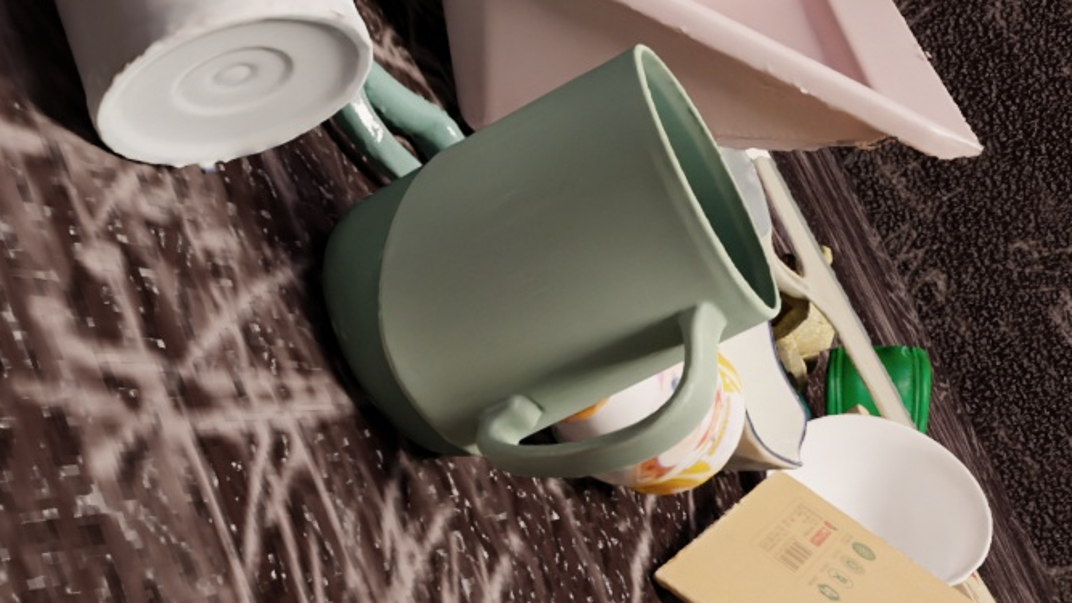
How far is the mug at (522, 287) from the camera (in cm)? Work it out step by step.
Edge pixels: (369, 397), (741, 195)
Real size ≈ 11.6 cm
Size in pixels = √((741 − 369)² + (397 − 195)²) = 423 px
Focal length ≈ 1470 px
Depth = focal length × real size ÷ size in pixels = 1470 × 11.6 ÷ 423 = 40.3 cm
